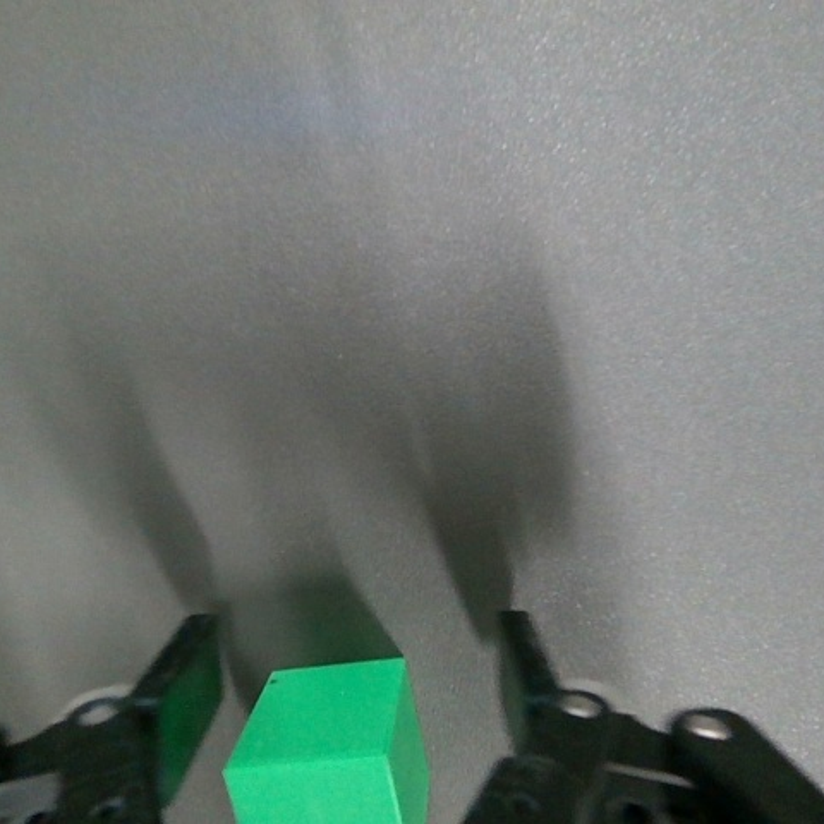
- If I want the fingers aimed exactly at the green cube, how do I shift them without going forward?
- Left 0.4cm / down 0.1cm.
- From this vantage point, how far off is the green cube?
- 13.3cm.
